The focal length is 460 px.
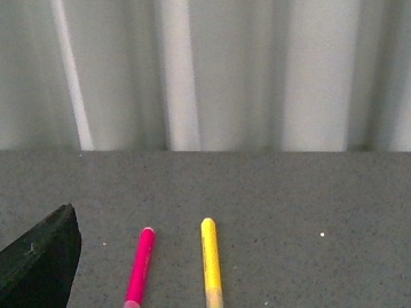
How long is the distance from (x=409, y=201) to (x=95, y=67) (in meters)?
0.43

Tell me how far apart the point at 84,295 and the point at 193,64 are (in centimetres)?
30.0

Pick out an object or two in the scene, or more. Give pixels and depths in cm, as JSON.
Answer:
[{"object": "pink pen", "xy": [135, 276], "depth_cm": 45.6}]

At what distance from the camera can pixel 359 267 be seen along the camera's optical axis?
1.526 ft

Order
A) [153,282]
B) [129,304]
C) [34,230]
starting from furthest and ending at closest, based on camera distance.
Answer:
[153,282] > [129,304] > [34,230]

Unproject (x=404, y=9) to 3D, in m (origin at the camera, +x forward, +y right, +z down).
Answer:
(0.563, 0.256, -0.185)

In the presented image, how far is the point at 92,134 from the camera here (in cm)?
65.3

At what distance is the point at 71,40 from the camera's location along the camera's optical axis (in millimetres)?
564

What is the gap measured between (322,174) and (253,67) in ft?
0.56

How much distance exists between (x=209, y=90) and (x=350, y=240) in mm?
262

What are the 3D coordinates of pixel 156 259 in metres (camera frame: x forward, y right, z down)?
(0.487, -0.051, 0.109)

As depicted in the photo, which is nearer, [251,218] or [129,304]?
[129,304]

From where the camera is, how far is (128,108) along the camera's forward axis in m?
0.66

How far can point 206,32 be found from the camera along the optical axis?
1.851ft

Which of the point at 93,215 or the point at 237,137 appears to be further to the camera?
the point at 237,137

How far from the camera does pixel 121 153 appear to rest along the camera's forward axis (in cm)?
66.4

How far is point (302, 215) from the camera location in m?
0.53

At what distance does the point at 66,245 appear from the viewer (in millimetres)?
95
